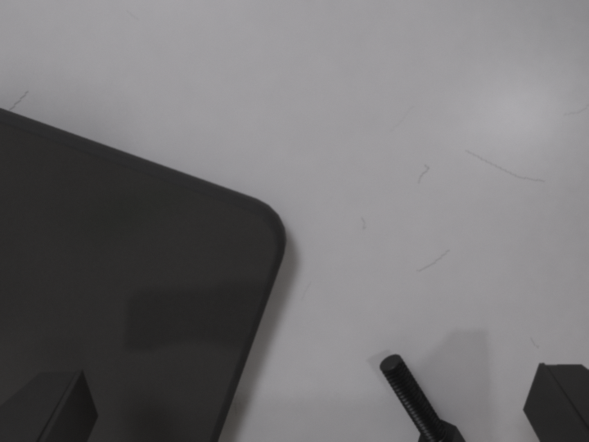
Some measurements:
Length of the straight line joining the bolt at (417, 403) and the spot at pixel (398, 40)?

roughly 82 mm

What's the range from the camera to the spot at pixel (398, 40)?

roughly 96 mm

The spot at pixel (219, 33) closer than 200 mm to the lens? Return a boolean.

true

Distance, the spot at pixel (226, 202) to the spot at pixel (318, 324)?

roughly 38 mm

What's the depth of the bolt at (417, 403) in this frame?

roughly 103 mm

please estimate depth for the spot at pixel (113, 274)

roughly 101 mm

